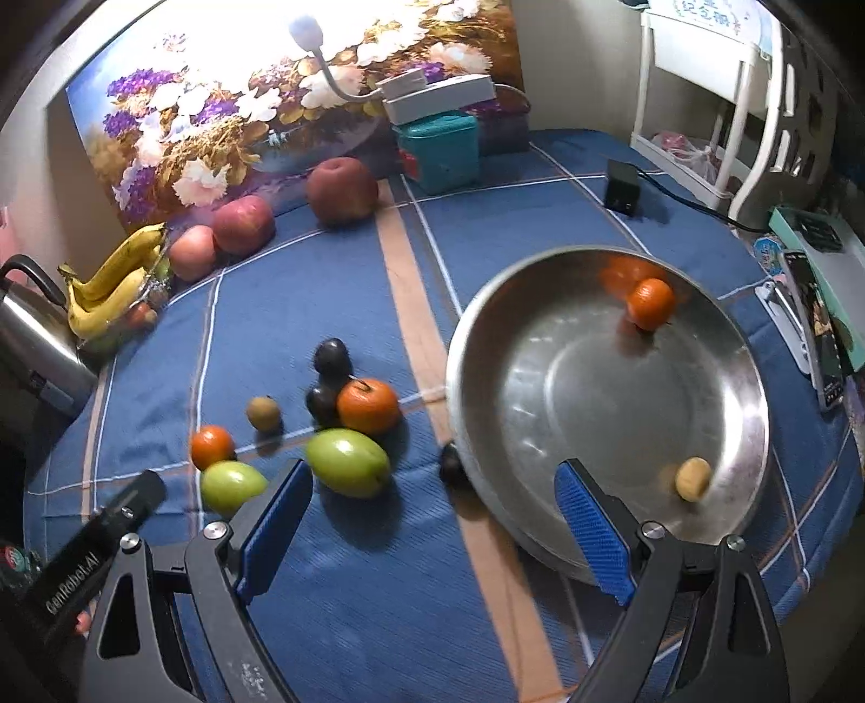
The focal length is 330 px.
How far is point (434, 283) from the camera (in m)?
0.265
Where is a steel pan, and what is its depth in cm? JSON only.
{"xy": [551, 374], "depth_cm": 21.4}
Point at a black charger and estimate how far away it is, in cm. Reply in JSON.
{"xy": [623, 186], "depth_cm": 26.5}
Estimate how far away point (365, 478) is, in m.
0.170
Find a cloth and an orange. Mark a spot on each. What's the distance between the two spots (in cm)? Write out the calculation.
Cloth: at (400, 596), depth ≈ 15.7 cm
Orange: at (367, 404), depth ≈ 19.2 cm
Offset in the image plane ≈ 11.1 cm
Depth offset = 19.2 - 15.7 = 3.5 cm
Total distance = √(offset in the image plane² + depth offset²) = √(11.1² + 3.5²) = 11.6 cm
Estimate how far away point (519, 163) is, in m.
0.359
